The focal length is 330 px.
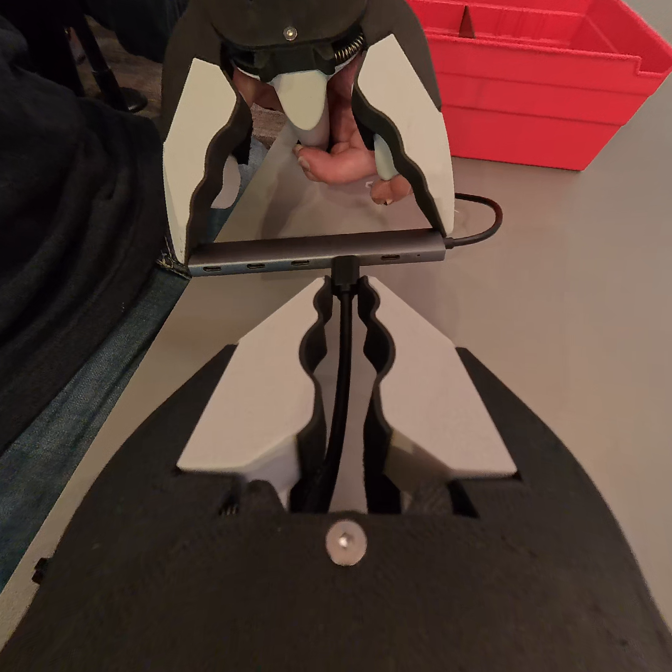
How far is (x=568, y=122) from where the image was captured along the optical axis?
11.32 inches

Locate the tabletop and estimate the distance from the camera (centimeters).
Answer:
[572,302], 24.9 centimeters

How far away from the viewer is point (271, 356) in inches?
3.59

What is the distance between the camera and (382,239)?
0.159 m

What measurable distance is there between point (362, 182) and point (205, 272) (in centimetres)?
21.2

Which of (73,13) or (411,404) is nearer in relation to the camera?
(411,404)

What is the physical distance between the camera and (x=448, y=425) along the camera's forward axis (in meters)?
0.073

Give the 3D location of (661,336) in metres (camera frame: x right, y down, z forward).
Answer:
(0.234, 0.000, 0.235)

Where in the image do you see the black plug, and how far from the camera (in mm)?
(346,271), 142 mm

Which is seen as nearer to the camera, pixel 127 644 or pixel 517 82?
pixel 127 644

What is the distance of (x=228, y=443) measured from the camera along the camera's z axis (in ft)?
0.230

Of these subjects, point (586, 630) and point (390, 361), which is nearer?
point (586, 630)

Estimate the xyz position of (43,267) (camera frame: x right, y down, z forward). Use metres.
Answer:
(-0.193, -0.047, 0.224)

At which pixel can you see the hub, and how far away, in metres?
[317, 254], 0.157 metres

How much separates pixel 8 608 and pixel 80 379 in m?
0.128

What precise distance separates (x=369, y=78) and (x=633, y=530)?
0.259 m

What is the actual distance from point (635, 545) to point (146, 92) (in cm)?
239.4

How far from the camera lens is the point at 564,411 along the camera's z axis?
0.678 ft

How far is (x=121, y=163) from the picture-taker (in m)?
0.289

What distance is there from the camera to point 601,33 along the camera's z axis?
12.86 inches
